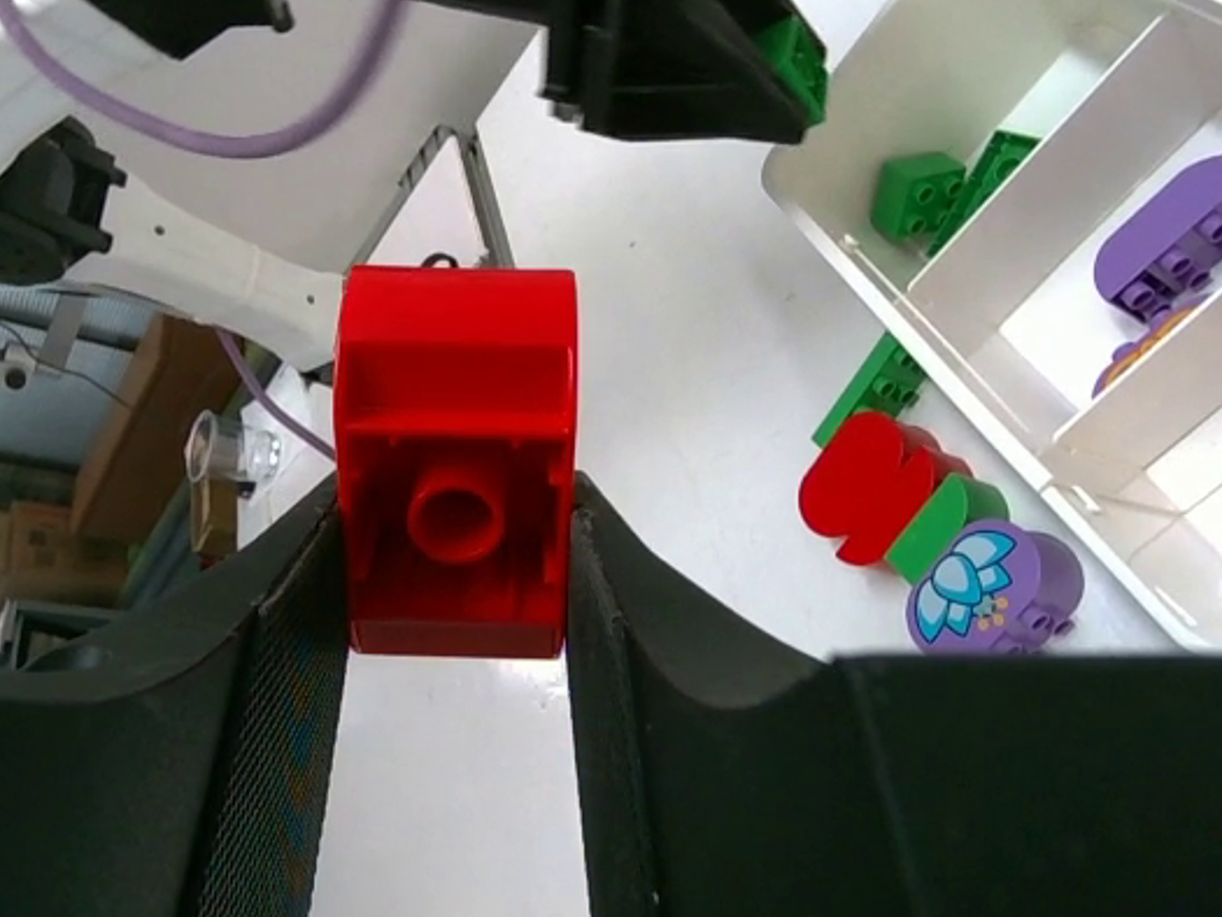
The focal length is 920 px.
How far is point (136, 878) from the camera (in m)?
0.064
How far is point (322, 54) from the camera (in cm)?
89.0
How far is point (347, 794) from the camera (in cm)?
80.2
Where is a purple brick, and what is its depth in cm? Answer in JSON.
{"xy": [1202, 201], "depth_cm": 31.5}
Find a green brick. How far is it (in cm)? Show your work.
Pixel: (787, 43)
Edge pixels: (776, 26), (825, 97)
Size in pixels = sqrt((825 - 776)^2 + (97 - 26)^2) = 86 px
Real size: about 3.4 cm
Distance = focal length * real size / size in pixels = 920 * 3.4 / 86 = 36.4 cm
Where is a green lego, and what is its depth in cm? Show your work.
Pixel: (915, 198)
Edge pixels: (908, 241), (927, 155)
Size in pixels = sqrt((927 - 908)^2 + (241 - 155)^2) = 88 px
Real size: about 4.0 cm
Distance = focal length * real size / size in pixels = 920 * 4.0 / 88 = 41.8 cm
